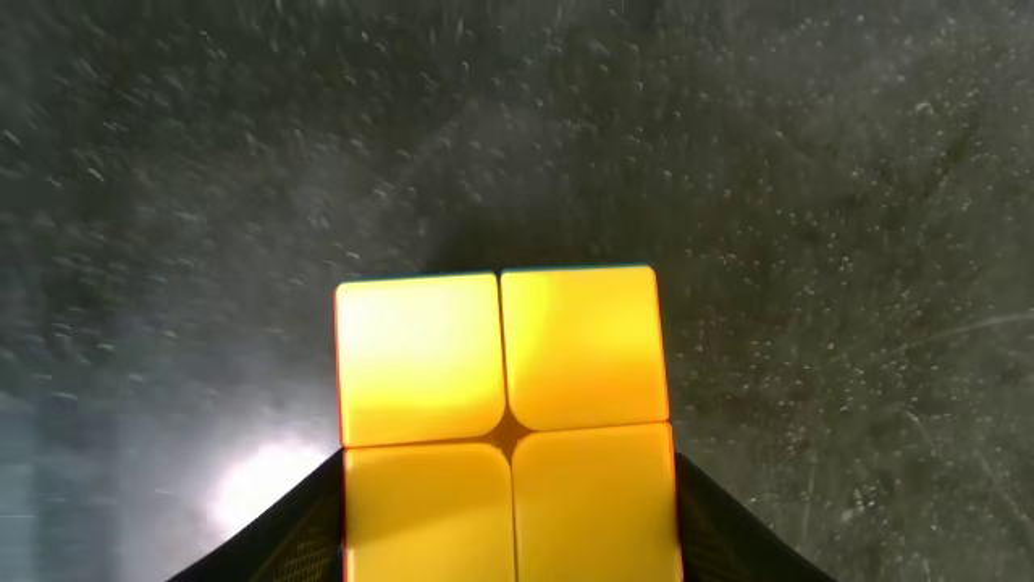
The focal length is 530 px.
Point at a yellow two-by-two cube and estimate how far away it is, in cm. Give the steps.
Position in the image: (482, 356)
Opposite edges: (342, 436), (666, 423)
Size in pixels = sqrt((666 - 342)^2 + (436 - 423)^2) = 324 px
True size: about 5.1 cm
Depth = focal length * true size / size in pixels = 530 * 5.1 / 324 = 8.3 cm
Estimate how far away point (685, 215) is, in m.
0.145
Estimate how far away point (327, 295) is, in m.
0.134
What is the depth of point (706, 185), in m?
0.146
